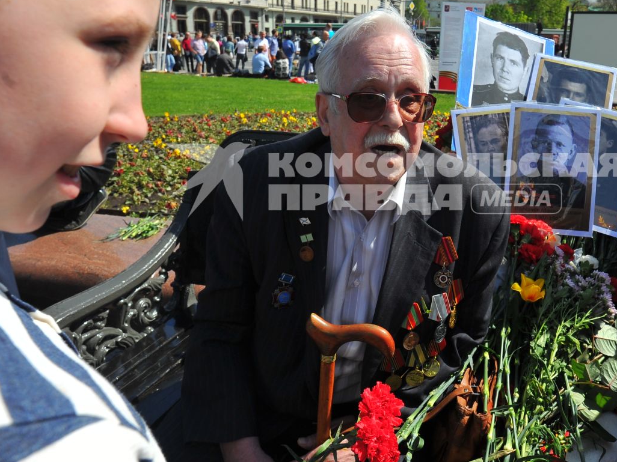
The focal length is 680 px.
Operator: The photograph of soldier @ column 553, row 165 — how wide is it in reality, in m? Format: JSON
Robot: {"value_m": 0.134}
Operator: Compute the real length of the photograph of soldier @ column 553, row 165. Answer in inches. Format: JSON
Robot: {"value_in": 8.1}
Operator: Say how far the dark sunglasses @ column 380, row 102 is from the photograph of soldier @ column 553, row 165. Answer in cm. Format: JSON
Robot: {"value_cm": 33.5}
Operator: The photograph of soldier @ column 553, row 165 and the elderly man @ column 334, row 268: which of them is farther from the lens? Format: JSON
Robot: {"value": "photograph of soldier"}
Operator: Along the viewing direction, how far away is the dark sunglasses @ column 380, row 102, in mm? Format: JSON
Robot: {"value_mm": 910}
